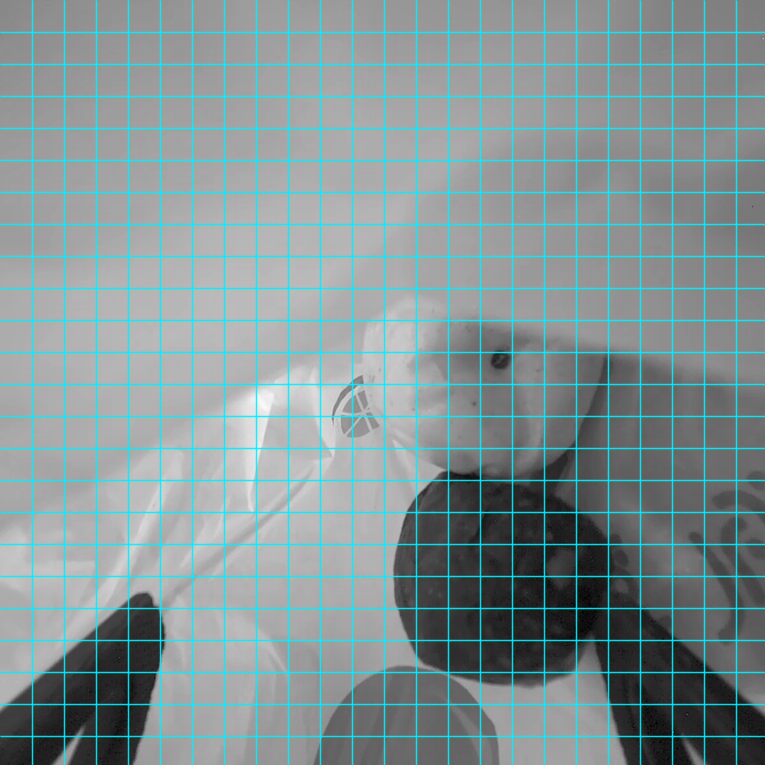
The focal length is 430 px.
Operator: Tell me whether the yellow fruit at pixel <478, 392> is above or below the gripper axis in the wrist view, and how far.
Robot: Up 1.2 inches
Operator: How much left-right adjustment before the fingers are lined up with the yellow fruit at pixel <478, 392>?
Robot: Right 1.1 inches
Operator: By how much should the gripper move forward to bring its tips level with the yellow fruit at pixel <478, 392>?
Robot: 1.5 inches
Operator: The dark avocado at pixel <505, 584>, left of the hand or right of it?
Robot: Right
